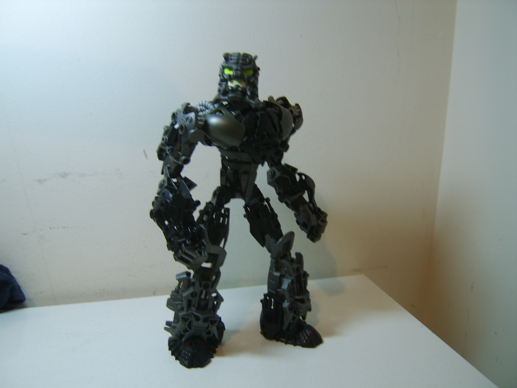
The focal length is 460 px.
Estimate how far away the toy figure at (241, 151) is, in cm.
42.2
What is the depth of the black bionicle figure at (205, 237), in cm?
42.2
